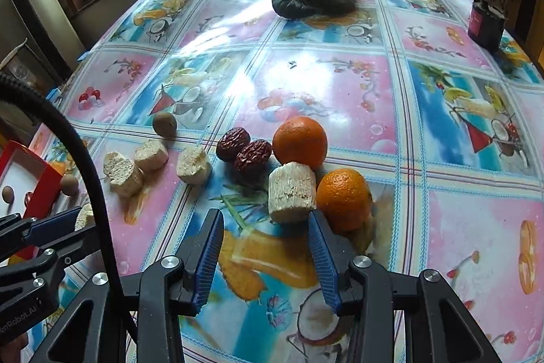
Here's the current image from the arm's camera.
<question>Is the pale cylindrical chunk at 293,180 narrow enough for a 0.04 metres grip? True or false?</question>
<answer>True</answer>
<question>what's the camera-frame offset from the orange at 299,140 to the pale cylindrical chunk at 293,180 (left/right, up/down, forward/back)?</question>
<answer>Left by 0.005 metres / down by 0.022 metres / back by 0.011 metres</answer>
